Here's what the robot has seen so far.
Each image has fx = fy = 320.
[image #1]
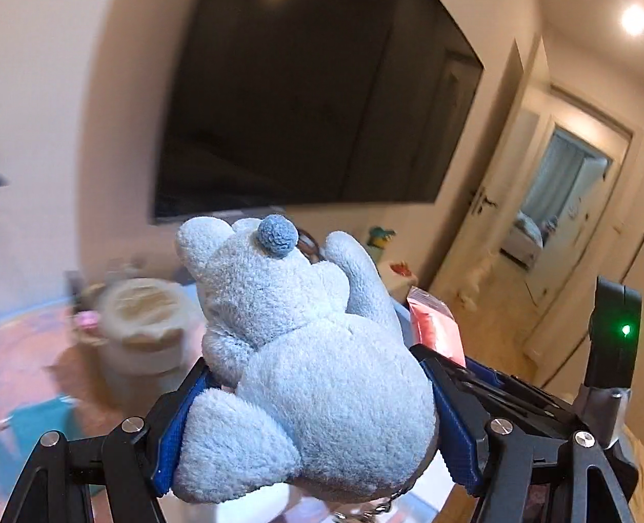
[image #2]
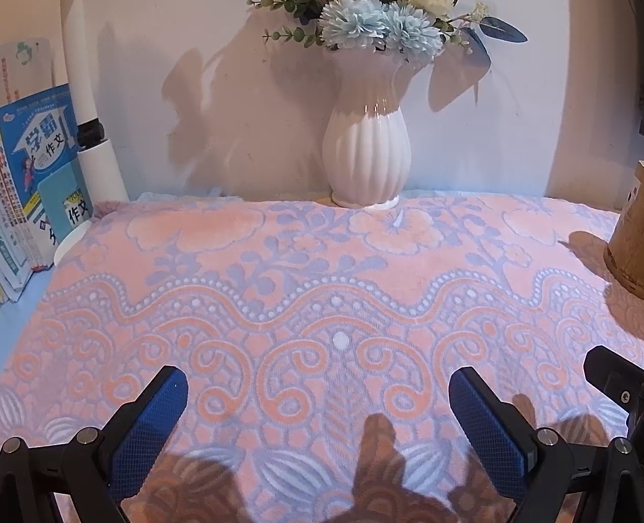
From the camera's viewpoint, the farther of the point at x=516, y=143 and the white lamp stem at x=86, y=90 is the point at x=516, y=143.
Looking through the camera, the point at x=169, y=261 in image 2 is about 24cm away.
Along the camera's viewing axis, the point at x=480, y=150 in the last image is 36cm out.
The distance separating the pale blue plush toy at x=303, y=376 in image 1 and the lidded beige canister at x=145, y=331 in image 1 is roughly 13cm.
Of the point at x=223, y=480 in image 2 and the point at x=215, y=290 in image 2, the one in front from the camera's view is the point at x=223, y=480 in image 2.
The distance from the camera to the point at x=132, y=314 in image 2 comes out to 19cm.
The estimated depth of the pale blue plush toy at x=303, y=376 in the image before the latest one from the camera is 8cm.
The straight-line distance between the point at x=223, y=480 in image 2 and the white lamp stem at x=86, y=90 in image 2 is 39cm.
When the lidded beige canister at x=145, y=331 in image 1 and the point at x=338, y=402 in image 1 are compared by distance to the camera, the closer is the point at x=338, y=402 in image 1.
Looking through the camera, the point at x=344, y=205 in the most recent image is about 33cm away.
